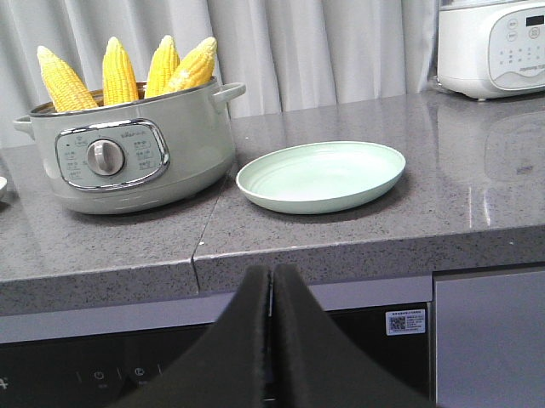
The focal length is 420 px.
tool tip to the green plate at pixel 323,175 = 422 mm.
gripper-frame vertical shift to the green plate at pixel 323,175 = Down: 103 mm.
